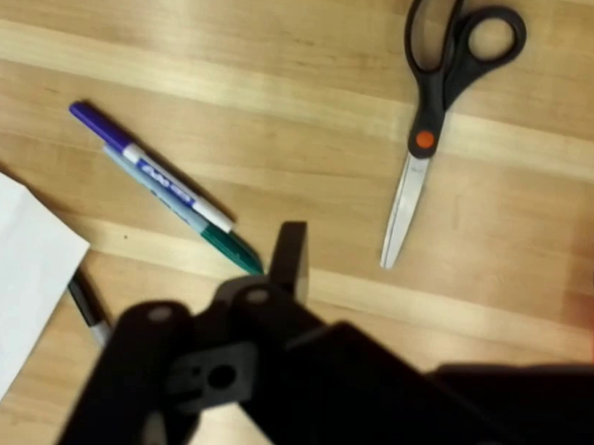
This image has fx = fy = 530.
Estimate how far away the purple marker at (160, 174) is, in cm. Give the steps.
True span ≈ 13.6 cm
Endpoints: (73, 103), (230, 231)
Span in the image = sqrt((230 - 73)^2 + (231 - 103)^2) = 203 px
Distance = focal length * true span / span in the image = 530 * 13.6 / 203 = 35.5 cm
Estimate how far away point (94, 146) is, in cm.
37.5
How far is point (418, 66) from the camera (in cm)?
32.7
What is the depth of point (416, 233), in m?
0.371
